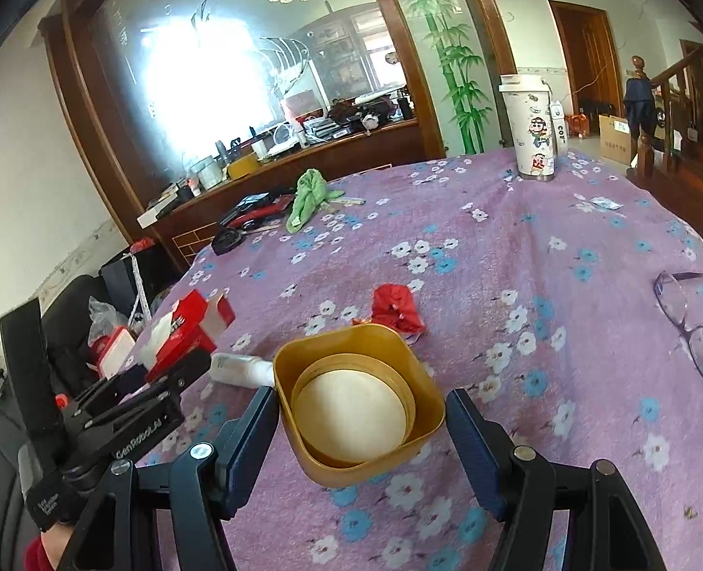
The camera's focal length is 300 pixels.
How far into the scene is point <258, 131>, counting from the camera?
91.5 cm.

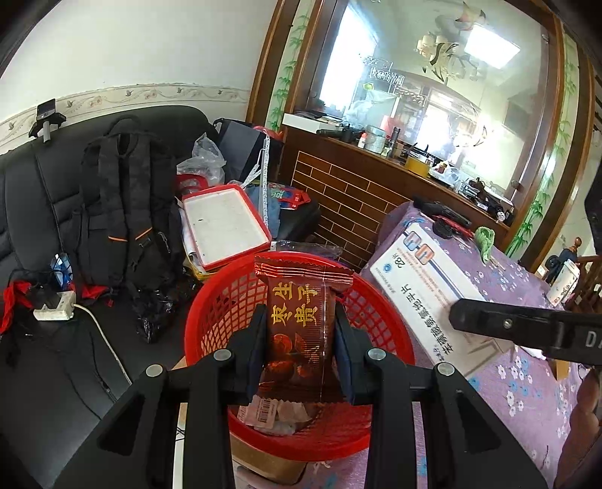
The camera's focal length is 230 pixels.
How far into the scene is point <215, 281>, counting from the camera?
19.7 cm.

